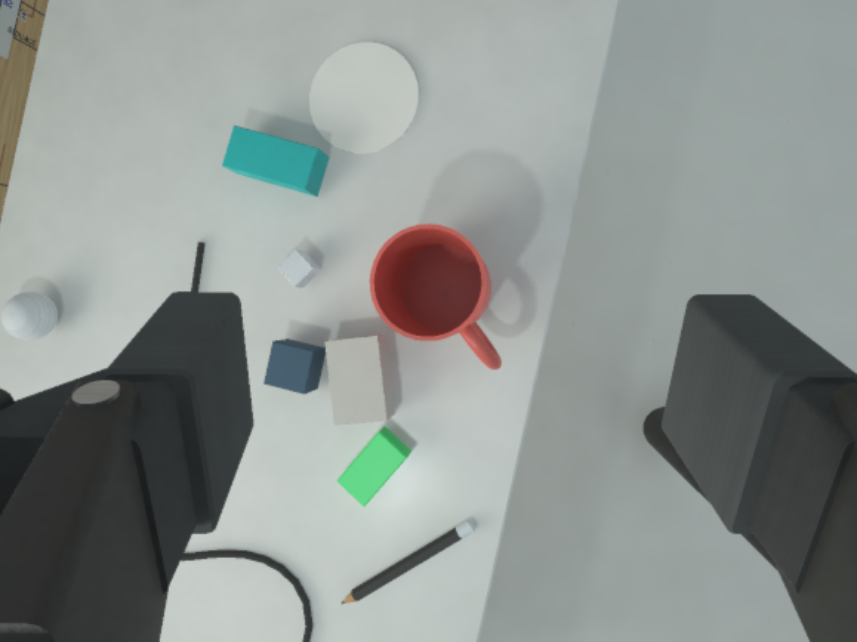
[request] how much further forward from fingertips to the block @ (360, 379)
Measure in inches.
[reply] 12.7 inches
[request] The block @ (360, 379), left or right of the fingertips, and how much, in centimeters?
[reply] left 4.2 centimeters
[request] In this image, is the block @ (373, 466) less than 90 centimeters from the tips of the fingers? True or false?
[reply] true
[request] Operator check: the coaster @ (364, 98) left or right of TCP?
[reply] left
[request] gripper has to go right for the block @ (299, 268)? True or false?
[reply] false
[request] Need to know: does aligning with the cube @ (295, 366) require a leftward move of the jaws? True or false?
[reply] true
